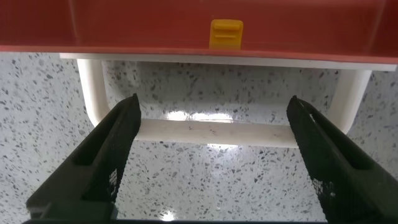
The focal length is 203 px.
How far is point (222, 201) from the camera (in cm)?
18.0
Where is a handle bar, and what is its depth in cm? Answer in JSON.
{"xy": [214, 132], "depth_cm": 12.6}
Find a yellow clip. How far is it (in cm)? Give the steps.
Position in the image: (227, 33)
Edge pixels: (209, 34), (242, 34)
Span in the image = 242 - 209 = 33 px
Real span ~ 1.6 cm
Depth = focal length * real span / span in the image = 203 * 1.6 / 33 = 9.8 cm
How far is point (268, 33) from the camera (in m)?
0.127
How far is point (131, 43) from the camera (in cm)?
12.9
